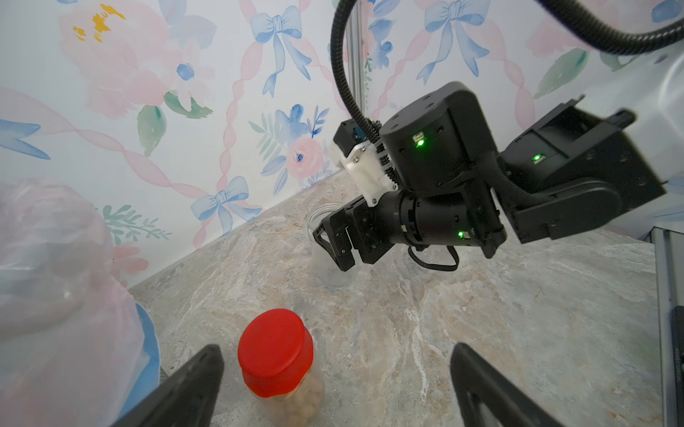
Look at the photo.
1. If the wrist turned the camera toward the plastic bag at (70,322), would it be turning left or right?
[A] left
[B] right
A
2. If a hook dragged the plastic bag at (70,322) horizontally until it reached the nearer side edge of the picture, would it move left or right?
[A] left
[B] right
A
